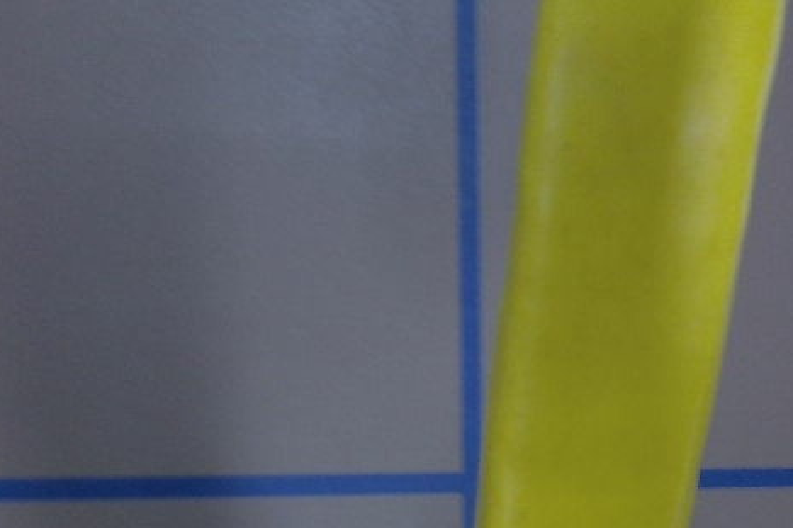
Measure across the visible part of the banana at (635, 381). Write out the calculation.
True size ≈ 3.5 cm
Edges: (497, 363), (714, 392)
Size in pixels = √((714 − 497)² + (392 − 363)²) = 219 px
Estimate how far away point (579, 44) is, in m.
0.111
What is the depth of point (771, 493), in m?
0.407
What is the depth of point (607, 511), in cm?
12.5
